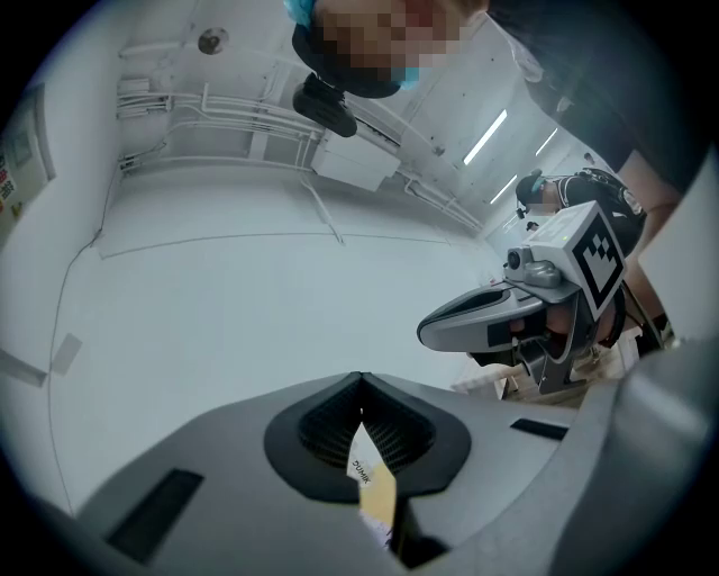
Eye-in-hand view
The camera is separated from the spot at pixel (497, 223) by 454.8 centimetres.
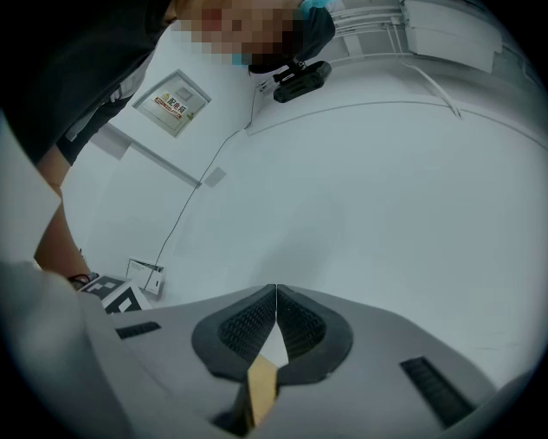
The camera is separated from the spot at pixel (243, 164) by 97.4 centimetres.
